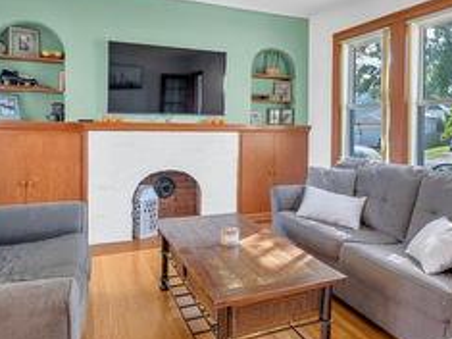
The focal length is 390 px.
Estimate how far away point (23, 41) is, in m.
3.640
